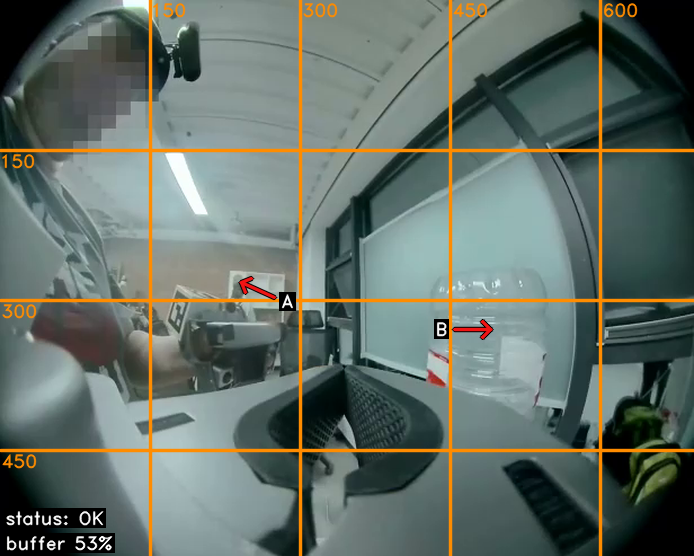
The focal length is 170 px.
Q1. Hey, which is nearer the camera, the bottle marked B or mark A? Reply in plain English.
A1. For the bottle marked B versus mark A, closer to the camera is the bottle marked B.

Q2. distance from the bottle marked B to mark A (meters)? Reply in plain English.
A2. Going straight from the bottle marked B to mark A covers 3.24 metres.

